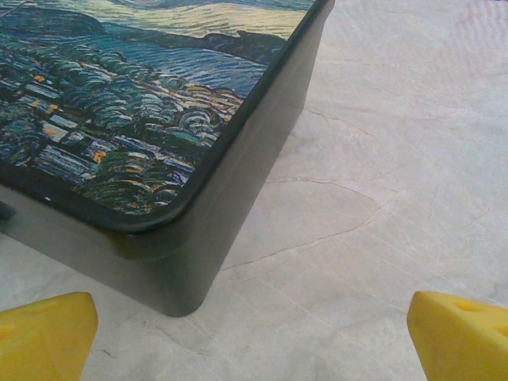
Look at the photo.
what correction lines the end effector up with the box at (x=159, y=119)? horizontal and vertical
Left 1.0 inches and up 2.0 inches.

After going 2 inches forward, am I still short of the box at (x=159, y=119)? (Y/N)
N.

